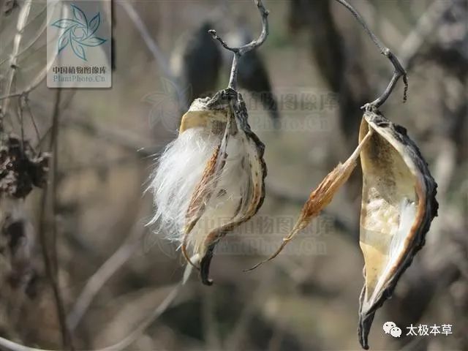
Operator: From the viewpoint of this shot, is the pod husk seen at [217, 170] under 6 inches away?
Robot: No.
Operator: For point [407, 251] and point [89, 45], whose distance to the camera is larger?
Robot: Point [89, 45].
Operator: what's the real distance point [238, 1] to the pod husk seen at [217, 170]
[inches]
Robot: 4.7 inches.
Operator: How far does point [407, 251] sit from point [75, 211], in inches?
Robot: 7.3 inches.
